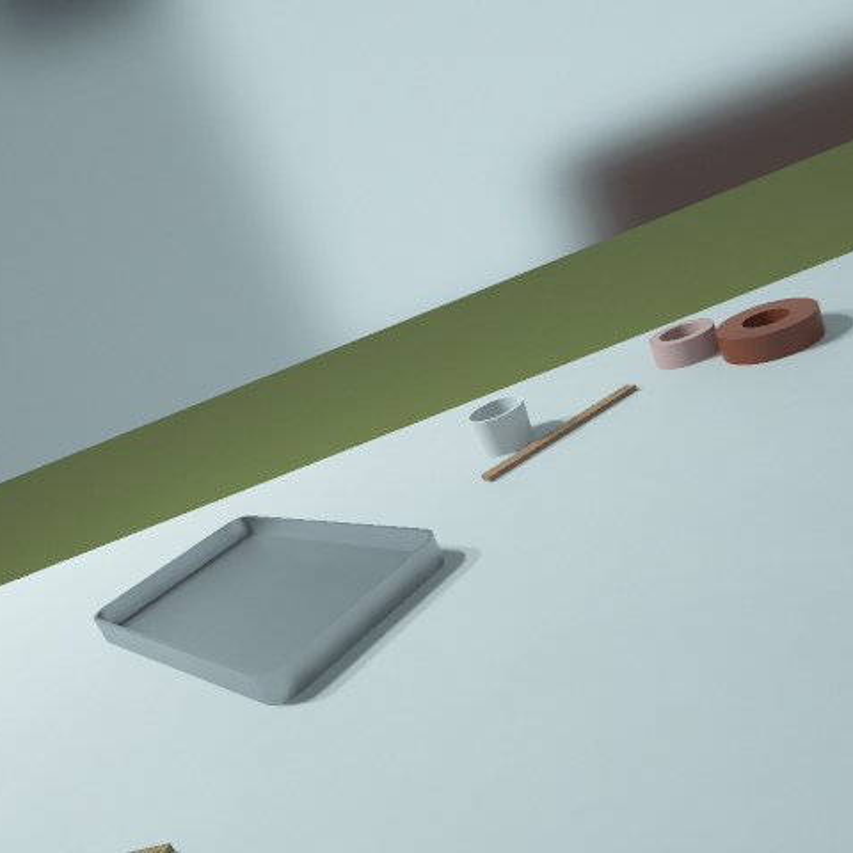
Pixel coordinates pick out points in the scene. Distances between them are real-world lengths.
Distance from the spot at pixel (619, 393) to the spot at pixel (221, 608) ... 30.0 cm
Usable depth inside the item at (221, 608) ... 1.5 cm
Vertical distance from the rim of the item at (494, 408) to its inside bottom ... 2.5 cm
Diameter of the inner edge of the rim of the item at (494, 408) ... 3.8 cm
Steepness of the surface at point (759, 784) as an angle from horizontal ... 0°
